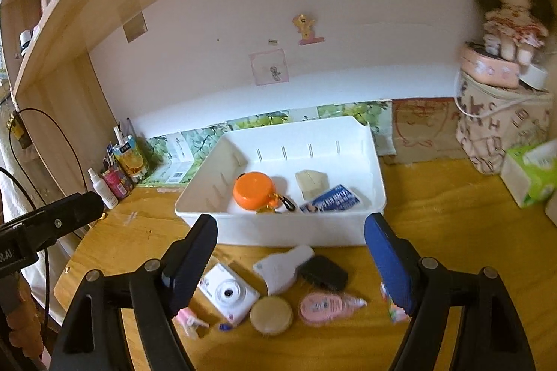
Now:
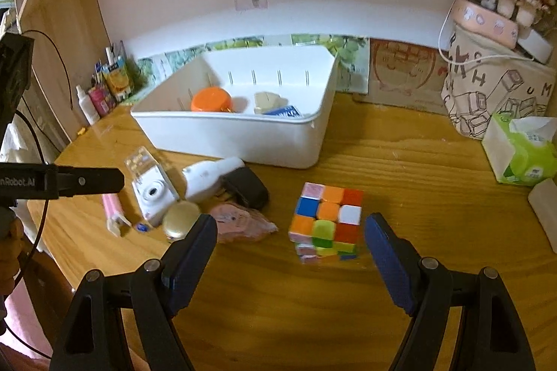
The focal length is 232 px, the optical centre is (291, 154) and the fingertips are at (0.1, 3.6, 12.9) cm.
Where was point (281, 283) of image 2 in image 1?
[376, 345]
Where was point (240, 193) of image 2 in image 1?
[324, 281]
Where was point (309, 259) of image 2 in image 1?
[401, 320]
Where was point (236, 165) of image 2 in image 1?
[308, 254]
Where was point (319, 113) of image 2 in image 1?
[382, 197]
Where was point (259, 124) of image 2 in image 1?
[326, 217]
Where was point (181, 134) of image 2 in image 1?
[241, 231]
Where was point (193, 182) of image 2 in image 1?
[270, 278]
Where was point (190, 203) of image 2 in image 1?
[274, 298]
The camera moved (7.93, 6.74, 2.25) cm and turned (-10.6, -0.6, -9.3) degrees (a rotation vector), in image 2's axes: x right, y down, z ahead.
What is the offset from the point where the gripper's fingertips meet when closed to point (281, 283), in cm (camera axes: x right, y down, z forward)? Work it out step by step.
In image 1: (376, 345)
Lens distortion: too large to triangulate
Depth: about 19.8 cm
Right of the camera: about -1.0 cm
Down from the camera: about 12.3 cm
From the fingertips = (right, down, depth) - fingertips = (-1.0, 12.3, 19.8) - (0.1, 3.6, 12.9) = (-1.1, 8.7, 6.9) cm
Would the fingertips close on that exact spot? no
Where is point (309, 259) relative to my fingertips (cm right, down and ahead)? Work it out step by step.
In image 1: (401, 320)
Lens distortion: too large to triangulate
Depth: about 20.0 cm
Right of the camera: about 1.6 cm
Down from the camera: about 9.7 cm
From the fingertips = (right, down, depth) - fingertips = (1.6, 9.7, 20.0) - (0.1, 3.6, 12.9) = (1.5, 6.1, 7.1) cm
Would the fingertips close on that exact spot? no
